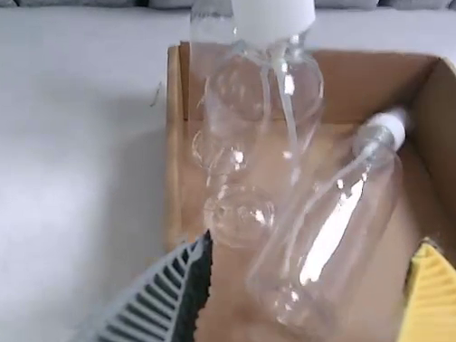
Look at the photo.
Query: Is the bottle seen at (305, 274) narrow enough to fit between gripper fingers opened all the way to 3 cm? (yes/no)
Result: No.
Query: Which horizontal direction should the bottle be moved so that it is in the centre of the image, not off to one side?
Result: Left.
